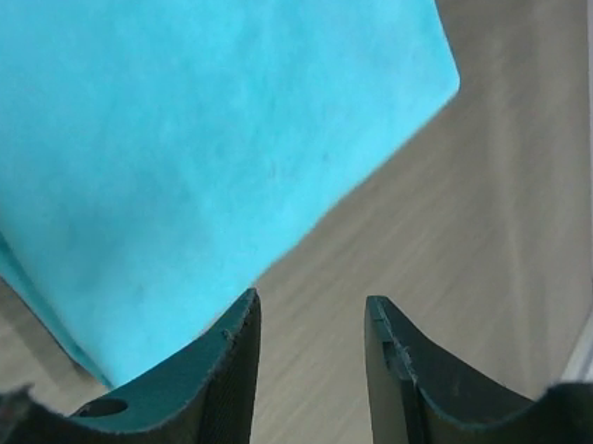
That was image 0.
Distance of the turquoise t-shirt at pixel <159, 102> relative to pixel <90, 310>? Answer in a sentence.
The Euclidean distance from pixel <90, 310> to the turquoise t-shirt at pixel <159, 102> measures 71 mm.
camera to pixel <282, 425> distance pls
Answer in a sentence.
Pixel <282, 425> lies at roughly 276 mm from the camera.
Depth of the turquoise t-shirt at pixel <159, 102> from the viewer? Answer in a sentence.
The turquoise t-shirt at pixel <159, 102> is at a depth of 185 mm.
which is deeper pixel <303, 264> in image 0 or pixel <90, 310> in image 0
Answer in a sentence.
For pixel <303, 264> in image 0 versus pixel <90, 310> in image 0, the deeper object is pixel <303, 264> in image 0.
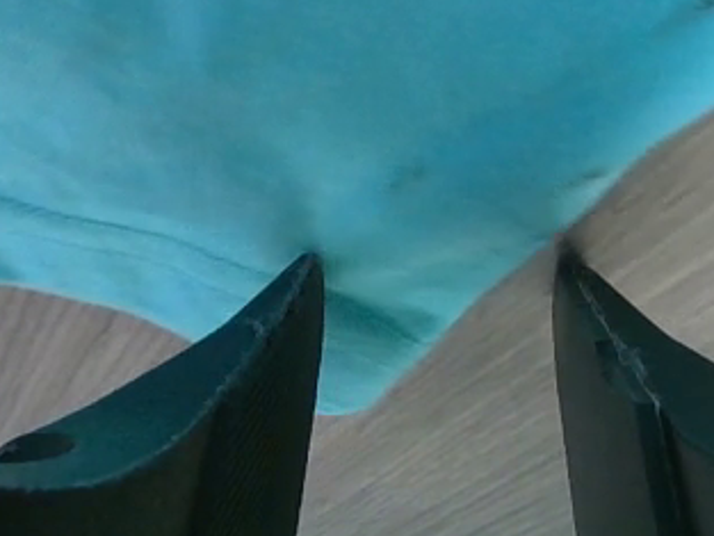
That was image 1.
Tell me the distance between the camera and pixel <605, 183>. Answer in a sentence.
From the viewpoint of this photo, pixel <605, 183> is 124 mm away.
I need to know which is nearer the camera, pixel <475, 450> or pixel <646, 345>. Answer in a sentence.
Weighing pixel <475, 450> against pixel <646, 345> for camera distance, the nearer is pixel <646, 345>.
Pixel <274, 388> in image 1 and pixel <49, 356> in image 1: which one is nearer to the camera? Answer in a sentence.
For pixel <274, 388> in image 1 versus pixel <49, 356> in image 1, closer to the camera is pixel <274, 388> in image 1.
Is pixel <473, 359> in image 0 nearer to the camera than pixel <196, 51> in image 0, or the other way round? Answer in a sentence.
In the depth comparison of pixel <196, 51> in image 0 and pixel <473, 359> in image 0, the closer one is pixel <196, 51> in image 0.
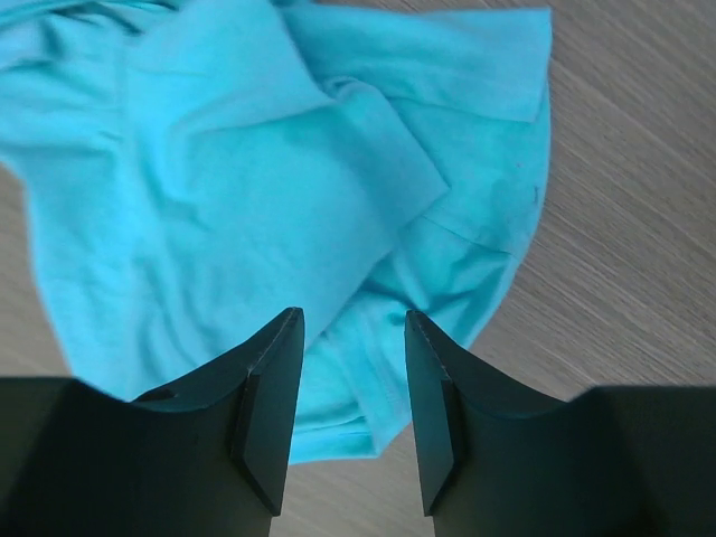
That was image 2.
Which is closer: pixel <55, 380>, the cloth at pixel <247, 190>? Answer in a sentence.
Between pixel <55, 380> and the cloth at pixel <247, 190>, the one that comes first in depth is pixel <55, 380>.
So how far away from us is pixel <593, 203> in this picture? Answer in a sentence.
Pixel <593, 203> is at a depth of 241 mm.
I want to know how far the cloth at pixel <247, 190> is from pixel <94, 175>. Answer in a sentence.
The segment joining the cloth at pixel <247, 190> and pixel <94, 175> has a length of 82 mm.
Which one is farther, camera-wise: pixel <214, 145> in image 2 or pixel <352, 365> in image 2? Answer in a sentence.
For pixel <214, 145> in image 2 versus pixel <352, 365> in image 2, the deeper object is pixel <352, 365> in image 2.
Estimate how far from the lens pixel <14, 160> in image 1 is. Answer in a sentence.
Measured from the camera, pixel <14, 160> in image 1 is 141 mm away.
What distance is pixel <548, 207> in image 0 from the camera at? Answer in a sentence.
The photo places pixel <548, 207> in image 0 at a depth of 556 mm.
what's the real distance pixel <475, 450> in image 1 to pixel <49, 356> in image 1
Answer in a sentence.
Pixel <49, 356> in image 1 lies at a distance from pixel <475, 450> in image 1 of about 94 mm.
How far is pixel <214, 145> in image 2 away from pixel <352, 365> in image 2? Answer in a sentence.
Taking depth into account, pixel <214, 145> in image 2 and pixel <352, 365> in image 2 are 137 mm apart.
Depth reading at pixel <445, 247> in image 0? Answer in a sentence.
Pixel <445, 247> in image 0 appears at a camera distance of 388 mm.
